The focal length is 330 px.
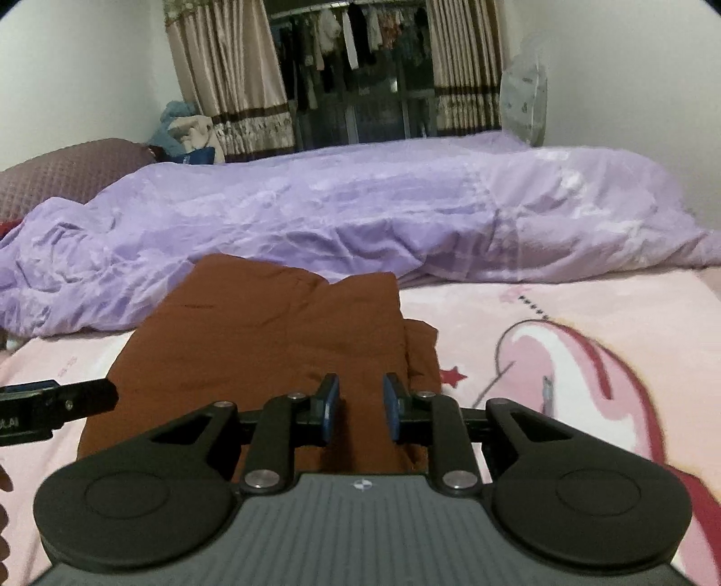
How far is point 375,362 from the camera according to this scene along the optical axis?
8.29 inches

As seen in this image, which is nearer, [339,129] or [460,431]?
[460,431]

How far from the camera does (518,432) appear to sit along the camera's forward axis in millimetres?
71

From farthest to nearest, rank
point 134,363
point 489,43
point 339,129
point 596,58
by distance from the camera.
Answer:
1. point 339,129
2. point 489,43
3. point 596,58
4. point 134,363

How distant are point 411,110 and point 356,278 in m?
3.179

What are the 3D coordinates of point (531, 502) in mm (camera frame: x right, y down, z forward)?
(30, 35, 46)

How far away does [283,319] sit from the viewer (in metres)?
0.256

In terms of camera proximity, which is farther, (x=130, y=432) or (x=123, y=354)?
(x=123, y=354)

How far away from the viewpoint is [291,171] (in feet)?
4.094

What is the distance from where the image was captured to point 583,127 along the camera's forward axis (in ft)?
4.726

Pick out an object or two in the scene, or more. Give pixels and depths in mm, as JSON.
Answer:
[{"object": "crumpled purple duvet", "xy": [361, 217], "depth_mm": 499}, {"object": "covered fan", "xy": [525, 104], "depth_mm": 1800}, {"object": "garment", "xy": [271, 338], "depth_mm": 238}]

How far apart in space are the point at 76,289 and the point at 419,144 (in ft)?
4.888

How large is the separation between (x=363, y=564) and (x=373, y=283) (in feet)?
0.829

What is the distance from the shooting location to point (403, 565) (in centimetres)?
3.7

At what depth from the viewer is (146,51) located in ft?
5.732

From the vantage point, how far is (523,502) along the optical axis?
4.6 centimetres

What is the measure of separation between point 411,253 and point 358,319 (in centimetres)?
22.3

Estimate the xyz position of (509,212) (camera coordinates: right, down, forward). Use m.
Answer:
(0.204, -0.122, 0.423)
